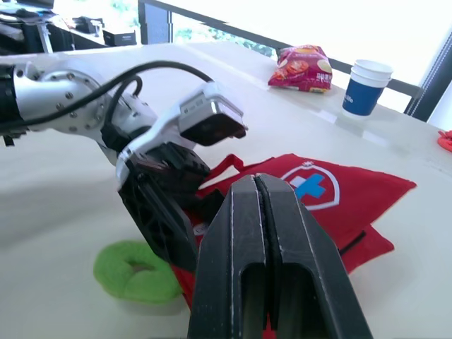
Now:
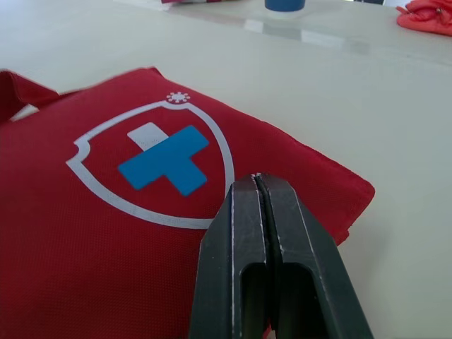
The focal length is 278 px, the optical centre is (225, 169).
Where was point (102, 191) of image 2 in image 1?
hidden
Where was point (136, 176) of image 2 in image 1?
hidden
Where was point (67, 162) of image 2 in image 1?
hidden
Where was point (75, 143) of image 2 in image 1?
hidden
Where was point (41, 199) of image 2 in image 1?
hidden
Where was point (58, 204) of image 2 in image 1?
hidden
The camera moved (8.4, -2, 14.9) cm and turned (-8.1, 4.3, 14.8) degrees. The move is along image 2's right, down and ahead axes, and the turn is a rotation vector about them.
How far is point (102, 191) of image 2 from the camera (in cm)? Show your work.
In image 1: hidden, so can't triangulate
Depth ~ 10.7 cm
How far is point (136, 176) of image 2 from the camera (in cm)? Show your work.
In image 1: hidden, so can't triangulate
Depth ~ 11.2 cm
